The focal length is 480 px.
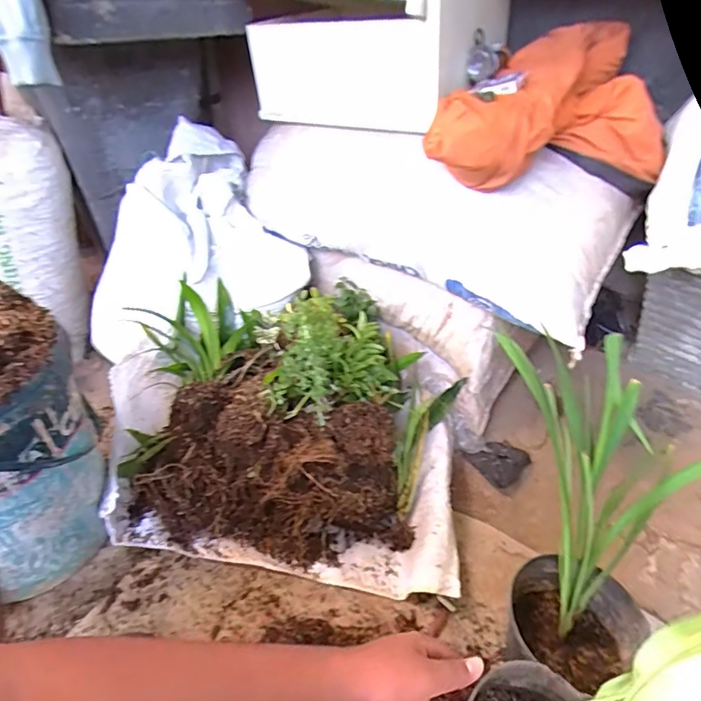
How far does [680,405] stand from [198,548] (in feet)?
3.80

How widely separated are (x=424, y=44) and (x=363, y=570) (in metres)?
1.02

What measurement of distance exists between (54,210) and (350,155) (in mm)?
681

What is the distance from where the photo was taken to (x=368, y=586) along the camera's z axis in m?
0.75

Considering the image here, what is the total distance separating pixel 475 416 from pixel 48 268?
1.02 metres

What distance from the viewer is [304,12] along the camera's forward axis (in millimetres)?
1100

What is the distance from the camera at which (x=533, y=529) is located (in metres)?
0.90

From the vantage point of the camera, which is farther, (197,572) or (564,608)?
(197,572)

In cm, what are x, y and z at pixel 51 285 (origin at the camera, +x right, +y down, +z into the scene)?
(-69.0, -15.0, 110.1)

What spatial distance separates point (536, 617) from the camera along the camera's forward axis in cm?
68.1

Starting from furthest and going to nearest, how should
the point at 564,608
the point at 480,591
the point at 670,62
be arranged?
1. the point at 670,62
2. the point at 480,591
3. the point at 564,608

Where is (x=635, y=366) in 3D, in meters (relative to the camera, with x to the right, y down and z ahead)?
(0.783, 0.043, 1.309)

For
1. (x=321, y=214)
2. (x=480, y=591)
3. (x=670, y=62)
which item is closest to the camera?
(x=480, y=591)

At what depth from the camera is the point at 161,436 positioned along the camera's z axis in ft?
2.92

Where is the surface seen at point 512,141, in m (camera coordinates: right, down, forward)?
(0.260, -0.336, 0.765)

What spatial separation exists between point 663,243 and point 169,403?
0.95 metres

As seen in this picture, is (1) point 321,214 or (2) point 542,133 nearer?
(2) point 542,133

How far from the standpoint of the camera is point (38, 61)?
811 mm

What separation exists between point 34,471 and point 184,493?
237 millimetres

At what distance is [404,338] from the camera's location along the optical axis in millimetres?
1110

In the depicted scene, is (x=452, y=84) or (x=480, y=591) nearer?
(x=480, y=591)

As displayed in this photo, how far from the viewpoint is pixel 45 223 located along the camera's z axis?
105.9 cm

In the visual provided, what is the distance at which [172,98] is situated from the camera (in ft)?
4.02
